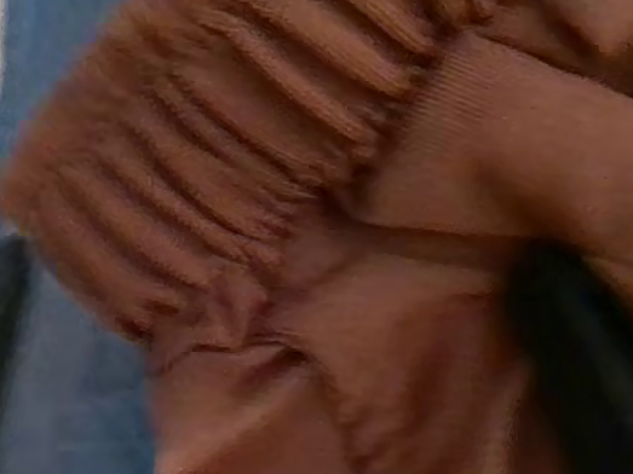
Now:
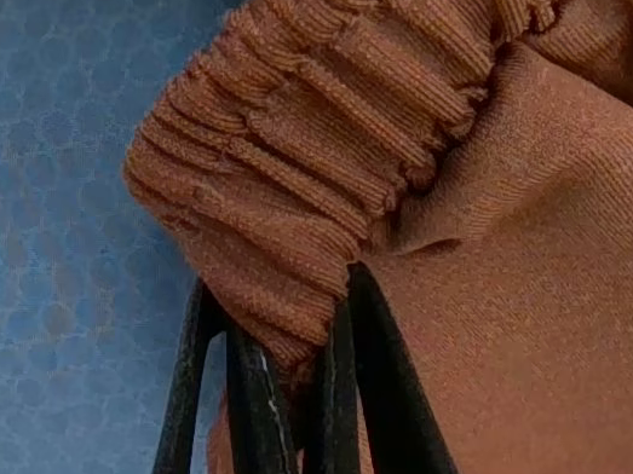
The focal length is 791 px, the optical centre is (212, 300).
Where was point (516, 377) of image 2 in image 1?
out of view
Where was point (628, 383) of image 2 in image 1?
out of view
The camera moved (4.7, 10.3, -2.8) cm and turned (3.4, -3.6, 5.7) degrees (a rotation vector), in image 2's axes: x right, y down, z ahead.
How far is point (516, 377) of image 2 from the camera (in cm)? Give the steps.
In image 1: out of view, so can't triangulate
Depth ≈ 14.8 cm
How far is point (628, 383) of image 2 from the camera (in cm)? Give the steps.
In image 1: out of view, so can't triangulate
Depth ≈ 14.3 cm
